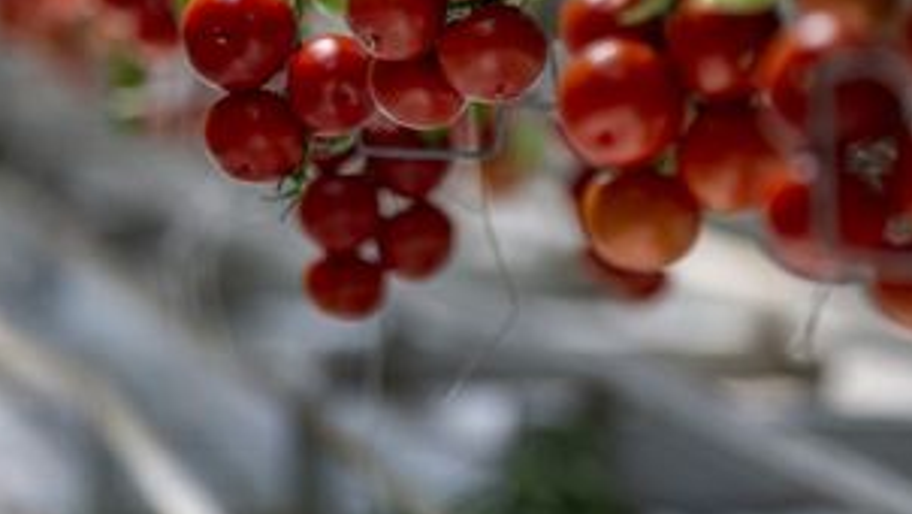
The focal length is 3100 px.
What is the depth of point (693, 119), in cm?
83.3
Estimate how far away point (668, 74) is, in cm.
81.3
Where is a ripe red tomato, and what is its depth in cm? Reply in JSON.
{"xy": [620, 104], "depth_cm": 80.9}
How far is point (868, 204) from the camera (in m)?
0.781
